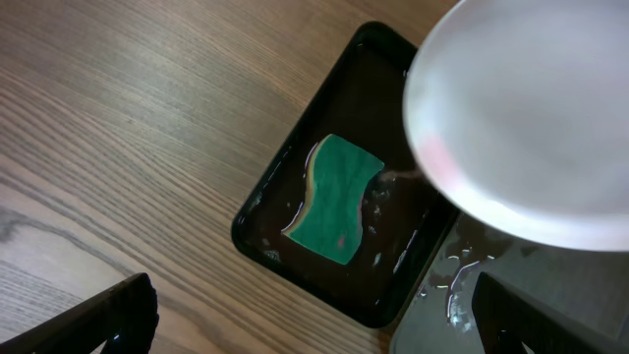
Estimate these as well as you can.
Prompt: What's the distance to point <437, 159> from the camera position?
Response: Roughly 24.3 cm.

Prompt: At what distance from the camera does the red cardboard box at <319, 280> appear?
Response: I can't spot any red cardboard box.

Prompt: Where in the image do you see a black tray, and how far from the camera (in centimeters)?
Response: <257, 210>, 33.1 cm

Prompt: Can you see the green sponge? Reply YES or NO.
Response: YES.

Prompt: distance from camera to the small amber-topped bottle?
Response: This image doesn't seem to have a small amber-topped bottle in it.

